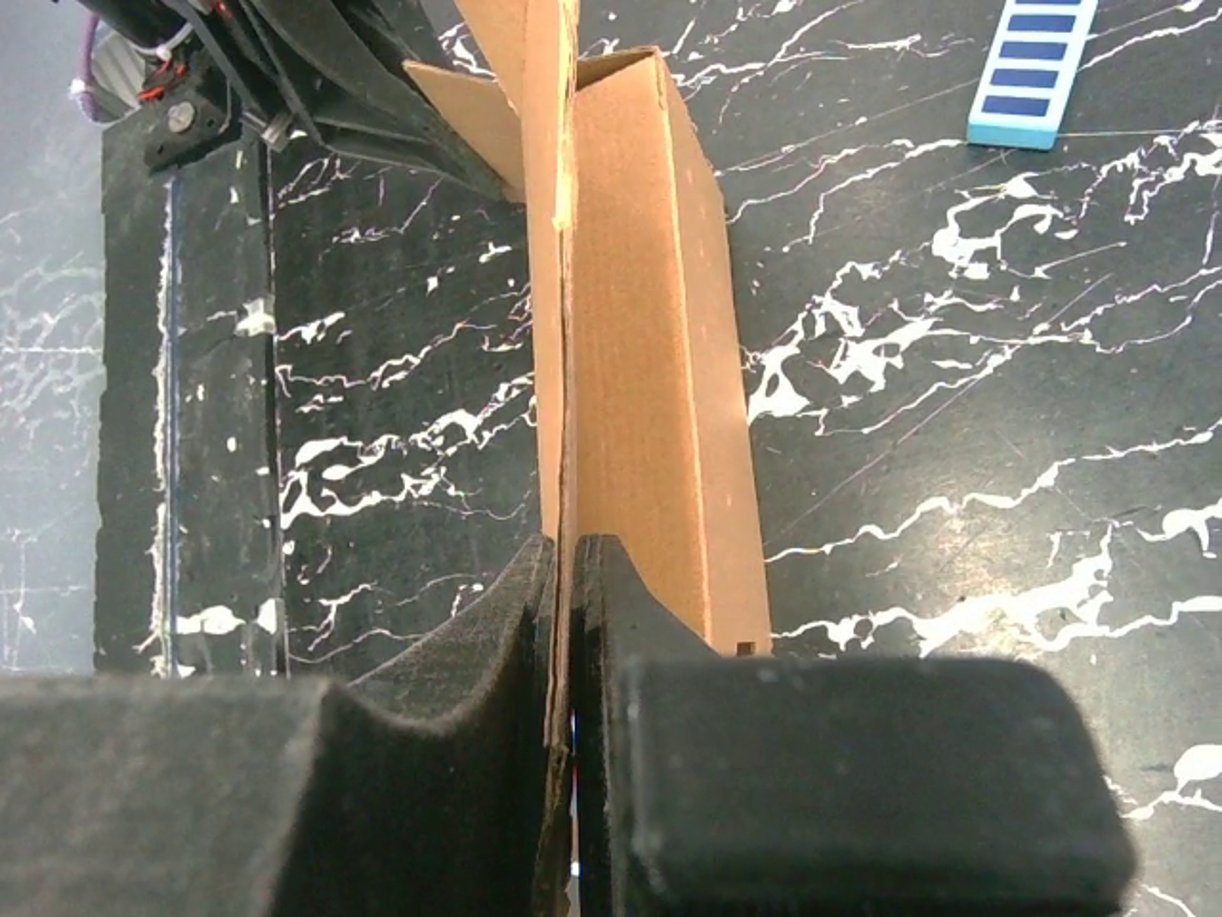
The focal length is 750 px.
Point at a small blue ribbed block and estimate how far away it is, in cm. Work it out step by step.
Position in the image: (1037, 48)
Edge pixels: (990, 57), (1071, 84)
Span in the image = sqrt((1071 - 990)**2 + (84 - 57)**2) = 85 px
Actual span ~ 2.9 cm
Distance = focal length * actual span / span in the image = 750 * 2.9 / 85 = 25.6 cm
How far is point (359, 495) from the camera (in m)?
0.35
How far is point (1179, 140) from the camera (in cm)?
25.2
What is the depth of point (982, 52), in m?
0.28
